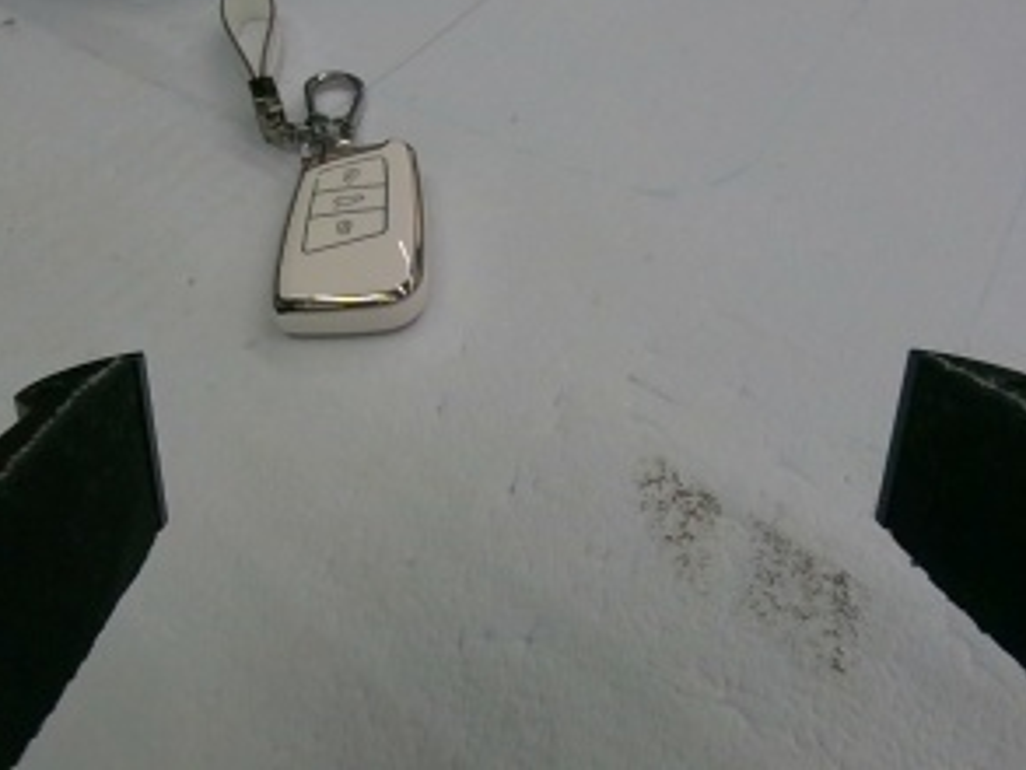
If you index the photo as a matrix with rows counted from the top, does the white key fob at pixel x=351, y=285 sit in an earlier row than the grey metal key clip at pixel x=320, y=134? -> no
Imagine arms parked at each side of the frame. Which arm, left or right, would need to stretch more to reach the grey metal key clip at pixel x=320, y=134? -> right
